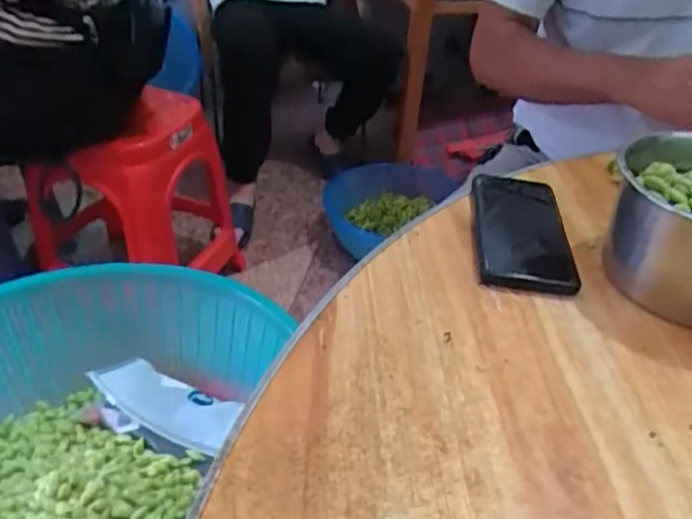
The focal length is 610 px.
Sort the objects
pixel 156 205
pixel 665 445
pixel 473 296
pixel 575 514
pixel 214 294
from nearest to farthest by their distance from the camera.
pixel 575 514, pixel 665 445, pixel 473 296, pixel 214 294, pixel 156 205

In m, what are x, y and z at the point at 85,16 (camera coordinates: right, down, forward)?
(-0.429, -0.401, 1.041)

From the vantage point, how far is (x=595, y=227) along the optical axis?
1.743 feet

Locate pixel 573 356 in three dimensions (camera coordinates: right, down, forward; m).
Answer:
(0.153, 0.065, 0.401)

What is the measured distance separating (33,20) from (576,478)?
1.085 m

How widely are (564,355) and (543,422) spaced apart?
0.206 ft

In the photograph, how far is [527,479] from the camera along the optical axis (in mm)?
326

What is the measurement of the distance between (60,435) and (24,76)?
72.4 cm

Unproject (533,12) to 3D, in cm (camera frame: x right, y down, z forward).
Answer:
(26.3, -34.6, 83.7)

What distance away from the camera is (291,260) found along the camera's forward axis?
163.8 centimetres

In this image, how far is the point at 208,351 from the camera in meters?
0.706

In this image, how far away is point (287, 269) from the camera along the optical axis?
64.50 inches

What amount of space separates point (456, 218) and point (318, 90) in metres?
1.985

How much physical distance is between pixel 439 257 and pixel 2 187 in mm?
1720

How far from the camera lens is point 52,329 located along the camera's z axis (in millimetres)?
667

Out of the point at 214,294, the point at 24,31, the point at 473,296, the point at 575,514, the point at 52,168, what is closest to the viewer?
the point at 575,514

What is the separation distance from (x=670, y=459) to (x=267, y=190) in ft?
5.623

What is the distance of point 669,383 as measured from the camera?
385mm

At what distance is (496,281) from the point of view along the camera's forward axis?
1.469 feet

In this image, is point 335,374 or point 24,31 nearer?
point 335,374

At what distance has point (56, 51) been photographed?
107.5cm

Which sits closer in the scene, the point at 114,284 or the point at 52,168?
the point at 114,284
